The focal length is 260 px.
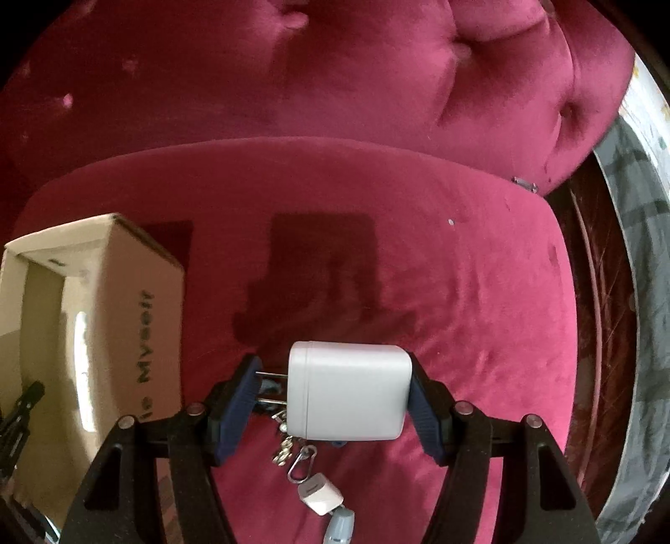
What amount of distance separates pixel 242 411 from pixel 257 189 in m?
0.22

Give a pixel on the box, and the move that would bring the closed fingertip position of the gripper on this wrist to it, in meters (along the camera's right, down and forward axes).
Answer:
(143,293), offset (-0.130, -0.034, 0.014)

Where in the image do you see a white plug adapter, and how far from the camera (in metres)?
(349,389), 0.099 metres

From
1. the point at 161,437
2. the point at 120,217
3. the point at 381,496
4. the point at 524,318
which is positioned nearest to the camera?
the point at 161,437

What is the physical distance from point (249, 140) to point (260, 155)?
37mm

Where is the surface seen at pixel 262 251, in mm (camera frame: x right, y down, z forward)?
(-61, -34, 225)

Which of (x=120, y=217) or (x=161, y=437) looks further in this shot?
(x=120, y=217)

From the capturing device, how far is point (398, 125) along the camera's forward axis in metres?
0.25

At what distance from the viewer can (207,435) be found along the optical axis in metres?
0.07

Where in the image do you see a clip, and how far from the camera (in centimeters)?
(311, 460), 19.2 centimeters

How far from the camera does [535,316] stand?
0.760ft

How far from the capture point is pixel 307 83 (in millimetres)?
207

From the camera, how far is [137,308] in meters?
0.14

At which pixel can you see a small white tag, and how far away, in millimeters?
[320, 493], 168 millimeters

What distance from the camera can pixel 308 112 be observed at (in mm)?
241

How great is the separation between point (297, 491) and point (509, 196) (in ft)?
1.38

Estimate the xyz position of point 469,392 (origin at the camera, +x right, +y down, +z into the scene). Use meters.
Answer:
(0.135, 0.101, 0.212)

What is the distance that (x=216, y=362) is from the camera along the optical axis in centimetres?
20.2

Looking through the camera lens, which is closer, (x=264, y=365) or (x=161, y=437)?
(x=161, y=437)

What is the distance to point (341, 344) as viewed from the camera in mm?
117

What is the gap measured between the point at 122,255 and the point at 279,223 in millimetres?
145
